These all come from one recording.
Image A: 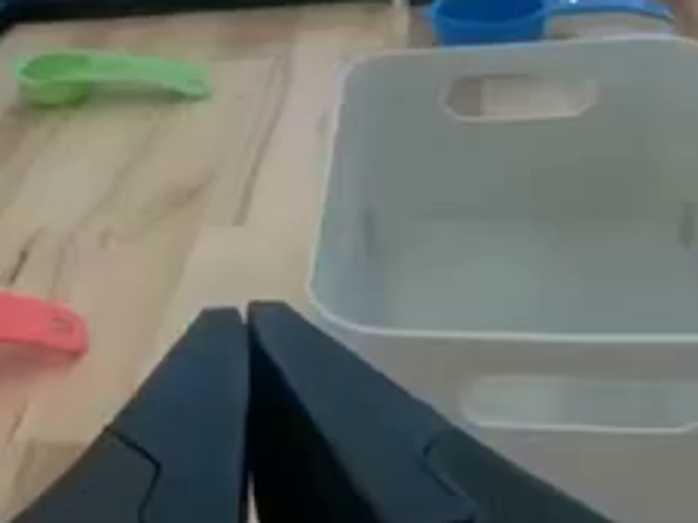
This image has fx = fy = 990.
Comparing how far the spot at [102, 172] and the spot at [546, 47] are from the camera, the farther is the spot at [102, 172].
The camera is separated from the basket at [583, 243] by 44.8 centimeters.
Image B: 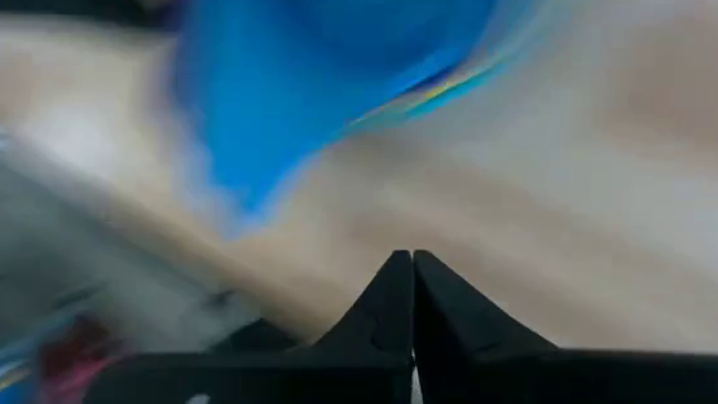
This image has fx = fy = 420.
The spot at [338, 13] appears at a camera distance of 14.3 centimeters.
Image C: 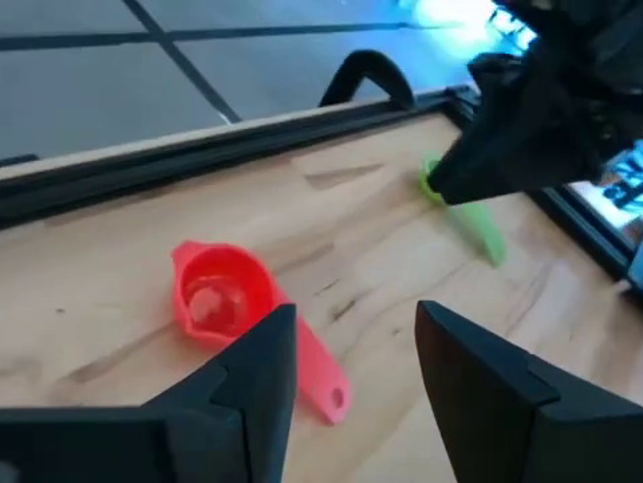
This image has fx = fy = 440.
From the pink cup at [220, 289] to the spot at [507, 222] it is 39.4 centimeters.
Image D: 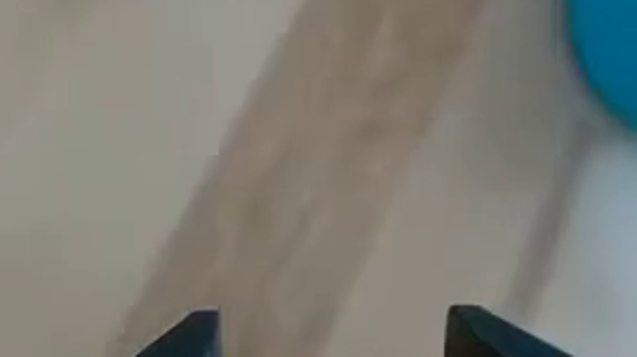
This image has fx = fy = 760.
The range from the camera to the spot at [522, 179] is 24.4 centimeters.
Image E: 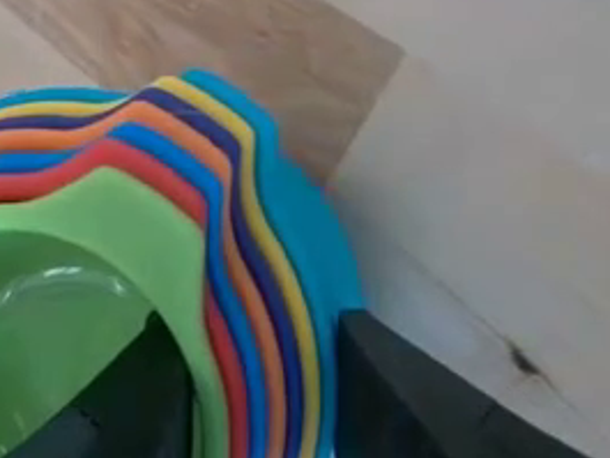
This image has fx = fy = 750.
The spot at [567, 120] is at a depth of 12.4 centimeters.
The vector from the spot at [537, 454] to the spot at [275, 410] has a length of 3.5 centimeters.
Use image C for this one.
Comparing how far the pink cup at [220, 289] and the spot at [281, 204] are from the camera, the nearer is the pink cup at [220, 289].
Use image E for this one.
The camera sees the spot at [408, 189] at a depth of 13.6 centimeters.
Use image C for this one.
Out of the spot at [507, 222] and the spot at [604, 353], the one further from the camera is the spot at [507, 222].
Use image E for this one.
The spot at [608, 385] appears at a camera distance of 12.5 centimeters.
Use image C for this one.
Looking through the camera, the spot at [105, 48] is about 172.8 centimeters away.
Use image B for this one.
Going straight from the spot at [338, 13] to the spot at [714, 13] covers 10.7 centimeters.
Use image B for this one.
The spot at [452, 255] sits 16.3 centimeters from the camera.
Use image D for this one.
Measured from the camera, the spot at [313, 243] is 20.9 centimeters away.
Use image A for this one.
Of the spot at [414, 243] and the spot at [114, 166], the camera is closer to the spot at [414, 243].
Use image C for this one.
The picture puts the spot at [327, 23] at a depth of 276.8 centimeters.
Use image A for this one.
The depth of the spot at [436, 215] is 45.9 centimeters.
